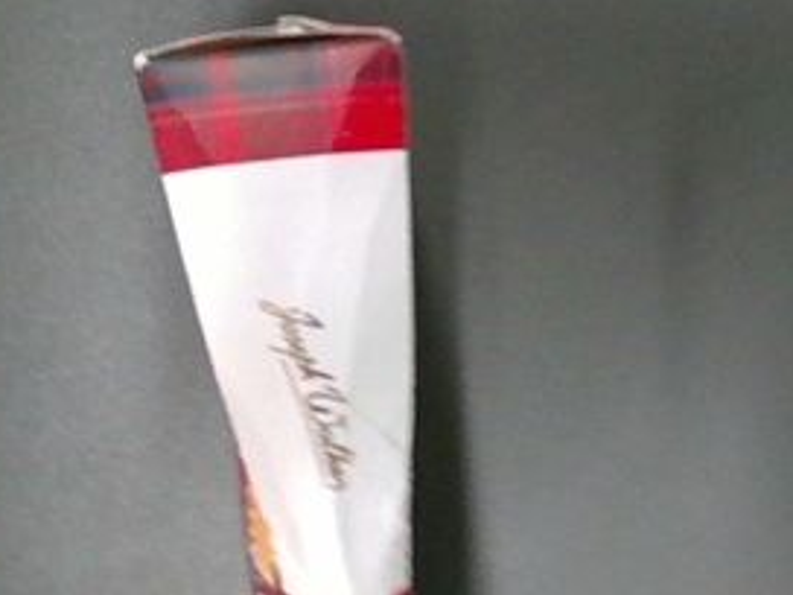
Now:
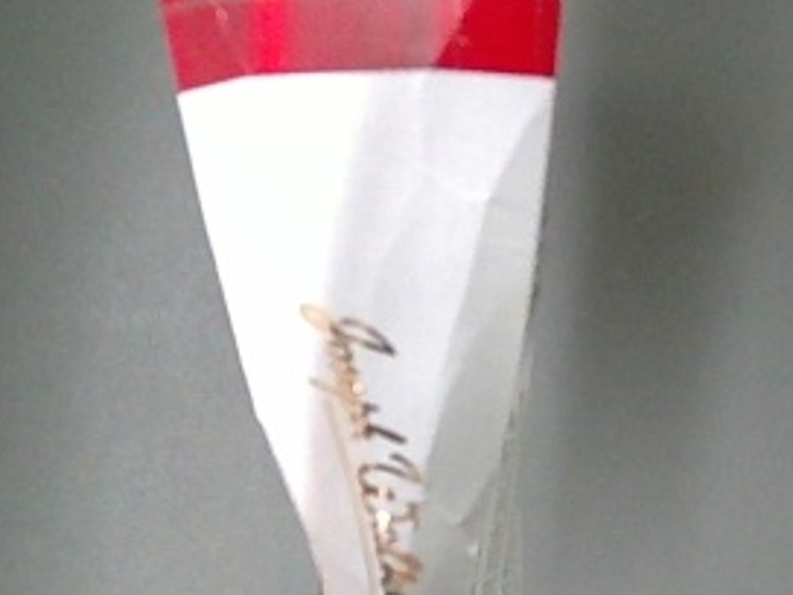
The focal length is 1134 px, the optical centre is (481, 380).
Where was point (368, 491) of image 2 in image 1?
moved
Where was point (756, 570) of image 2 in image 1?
out of view
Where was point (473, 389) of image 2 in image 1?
moved
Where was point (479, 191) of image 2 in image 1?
moved
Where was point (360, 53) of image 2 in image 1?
moved
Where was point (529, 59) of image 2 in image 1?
moved
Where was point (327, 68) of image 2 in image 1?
moved
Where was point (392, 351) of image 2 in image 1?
moved
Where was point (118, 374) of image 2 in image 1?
out of view
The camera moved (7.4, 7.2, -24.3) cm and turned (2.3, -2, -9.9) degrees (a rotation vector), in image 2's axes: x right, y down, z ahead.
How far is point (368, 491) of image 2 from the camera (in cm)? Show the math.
Same point in image 1: it moved, so can't triangulate
Estimated depth ≈ 12.6 cm
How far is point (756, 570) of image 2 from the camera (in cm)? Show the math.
Same point in image 1: out of view, so can't triangulate
Estimated depth ≈ 56.7 cm
